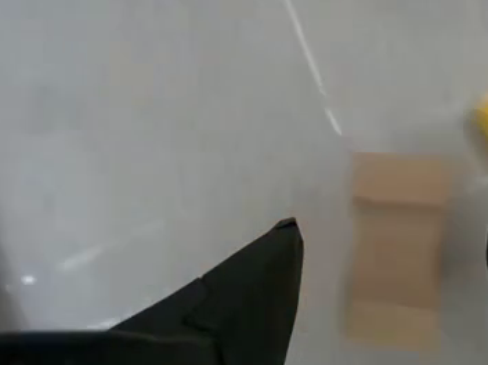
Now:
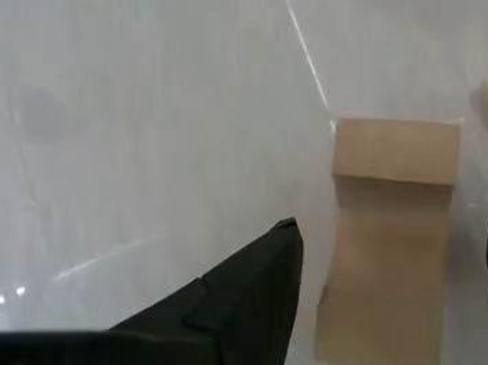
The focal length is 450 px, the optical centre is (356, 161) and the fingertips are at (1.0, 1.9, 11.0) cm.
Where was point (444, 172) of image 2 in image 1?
[439, 196]
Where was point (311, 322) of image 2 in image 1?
[328, 308]
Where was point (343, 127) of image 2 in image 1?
[358, 158]
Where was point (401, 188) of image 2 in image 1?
[407, 200]
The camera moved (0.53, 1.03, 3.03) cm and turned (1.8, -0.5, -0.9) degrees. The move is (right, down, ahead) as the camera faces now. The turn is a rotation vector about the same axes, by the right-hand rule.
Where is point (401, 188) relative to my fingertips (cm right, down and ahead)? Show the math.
Match in image 1: (407, 200)
Lens distortion: small
With the camera's turn undone = (407, 200) rotated by (-1.8, 0.5, 0.9) degrees = (410, 215)
Disparity in y = 215 - 188 = 27 px
Pixels from centre = 215 - 161 = 54 px
Depth = (focal length * move down - pixels from centre * move ahead) / disparity = (450 * 1.03 - 54 * 3.03) / 27 = (463.5 - 163.62) / 27 = 299.88 / 27 = 11.1 cm
Right of the camera = (x - centre x) * depth / focal length = (401 - 356) * 11.1 / 450 = 1.1 cm
Down from the camera = (y - centre y) * depth / focal length = (188 - 161) * 11.1 / 450 = 0.7 cm
Offset = (right, down, depth) - fingertips = (1.1, 0.7, 11.1) - (1.0, 1.9, 11.0) = (0.1, -1.2, 0.1) cm
Between the fingers? maybe
